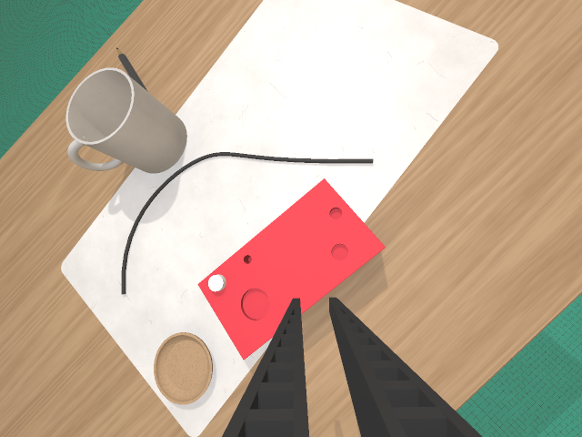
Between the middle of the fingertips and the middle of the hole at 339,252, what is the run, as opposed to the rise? Around 36 millimetres
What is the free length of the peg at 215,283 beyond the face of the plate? Around 6 millimetres
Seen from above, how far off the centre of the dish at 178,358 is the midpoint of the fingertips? Around 195 millimetres
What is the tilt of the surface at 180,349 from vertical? Around 90 deg
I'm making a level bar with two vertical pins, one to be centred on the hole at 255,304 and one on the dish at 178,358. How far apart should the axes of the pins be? Around 126 millimetres
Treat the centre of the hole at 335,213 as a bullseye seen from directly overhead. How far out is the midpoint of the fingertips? Around 72 millimetres
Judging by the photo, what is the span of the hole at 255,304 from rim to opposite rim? Around 30 millimetres
